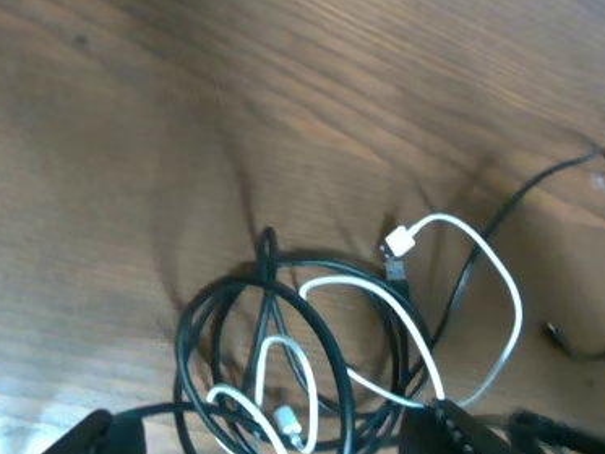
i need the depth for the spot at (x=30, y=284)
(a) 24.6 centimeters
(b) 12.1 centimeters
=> (a) 24.6 centimeters
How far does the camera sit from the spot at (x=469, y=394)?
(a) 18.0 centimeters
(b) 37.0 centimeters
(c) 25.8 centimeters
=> (b) 37.0 centimeters
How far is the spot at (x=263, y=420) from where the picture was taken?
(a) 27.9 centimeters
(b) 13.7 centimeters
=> (a) 27.9 centimeters
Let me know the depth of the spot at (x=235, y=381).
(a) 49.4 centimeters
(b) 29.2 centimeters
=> (b) 29.2 centimeters
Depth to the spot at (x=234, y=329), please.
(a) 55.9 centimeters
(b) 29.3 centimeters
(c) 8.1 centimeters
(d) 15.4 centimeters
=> (b) 29.3 centimeters
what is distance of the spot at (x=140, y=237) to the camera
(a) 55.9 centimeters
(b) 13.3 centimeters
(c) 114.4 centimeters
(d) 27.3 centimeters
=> (d) 27.3 centimeters
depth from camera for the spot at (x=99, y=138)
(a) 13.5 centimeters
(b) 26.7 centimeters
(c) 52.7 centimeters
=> (b) 26.7 centimeters
